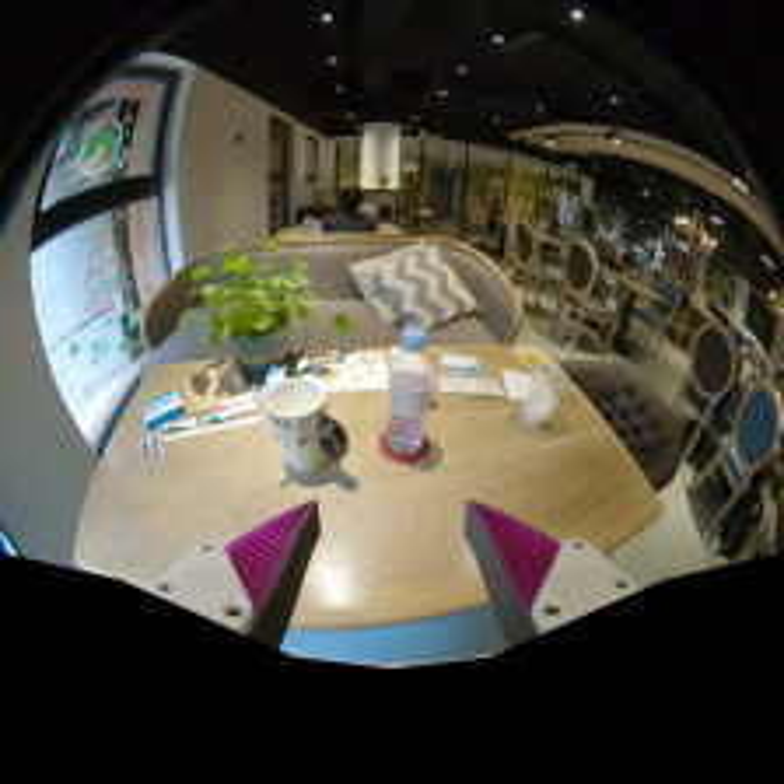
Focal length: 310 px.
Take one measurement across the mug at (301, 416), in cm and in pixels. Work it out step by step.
Physical size: about 13.6 cm
Endpoints: (286, 384), (323, 464)
Size in the image = sqrt((323 - 286)^2 + (464 - 384)^2) = 88 px
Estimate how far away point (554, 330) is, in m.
2.793
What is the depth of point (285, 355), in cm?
67.4
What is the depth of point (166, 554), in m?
0.305
